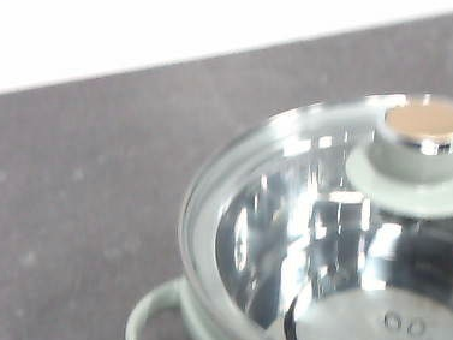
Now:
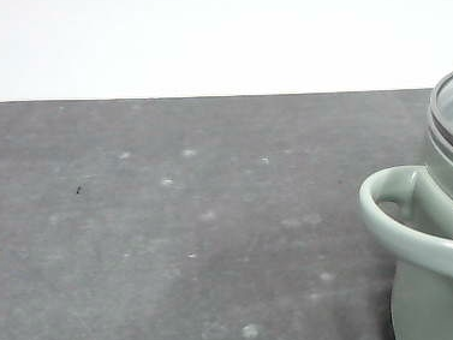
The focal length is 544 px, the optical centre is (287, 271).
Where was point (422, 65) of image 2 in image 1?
[224, 30]
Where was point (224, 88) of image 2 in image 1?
[23, 80]
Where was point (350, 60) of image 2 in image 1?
[151, 34]
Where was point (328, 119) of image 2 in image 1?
[139, 109]
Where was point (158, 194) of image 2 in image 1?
out of view
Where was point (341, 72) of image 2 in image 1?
[145, 47]
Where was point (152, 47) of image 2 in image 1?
out of view
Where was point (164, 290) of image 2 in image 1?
out of view
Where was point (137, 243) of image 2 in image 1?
out of view
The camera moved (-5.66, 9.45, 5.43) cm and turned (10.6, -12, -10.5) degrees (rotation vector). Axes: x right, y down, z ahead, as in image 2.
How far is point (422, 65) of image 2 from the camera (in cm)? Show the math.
Match in image 1: (224, 30)
Lens distortion: small
With the camera's turn undone = (224, 30) rotated by (-10.6, 12, 10.5) degrees = (372, 145)
Shift in y = 145 - 65 = 80 px
Pixels from centre = 145 - 271 = -126 px
Depth = (focal length * move down - pixels from centre * move ahead) / shift = (544 * 9.45 - (-126) * 5.43) / 80 = (5140.8 - (-684.18)) / 80 = 5824.98 / 80 = 72.8 cm
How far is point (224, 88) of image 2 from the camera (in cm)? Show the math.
Match in image 1: (23, 80)
Lens distortion: small
With the camera's turn undone = (23, 80) rotated by (-10.6, 12, 10.5) degrees = (187, 166)
Shift in y = 166 - 88 = 78 px
Pixels from centre = 166 - 271 = -105 px
Depth = (focal length * move down - pixels from centre * move ahead) / shift = (544 * 9.45 - (-105) * 5.43) / 78 = (5140.8 - (-570.15)) / 78 = 5710.95 / 78 = 73.2 cm
